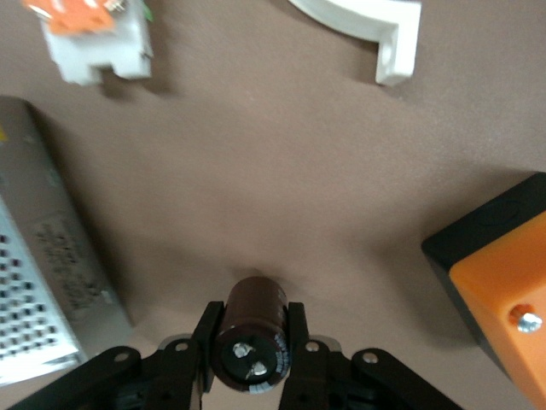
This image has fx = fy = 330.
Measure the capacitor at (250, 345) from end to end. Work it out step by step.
Actual size ≈ 5.0 cm
Edge pixels: (250, 277), (250, 393)
Size in pixels = 393 − 277 = 116 px
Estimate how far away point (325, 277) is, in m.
0.169
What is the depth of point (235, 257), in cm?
16.7
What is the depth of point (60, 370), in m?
0.140
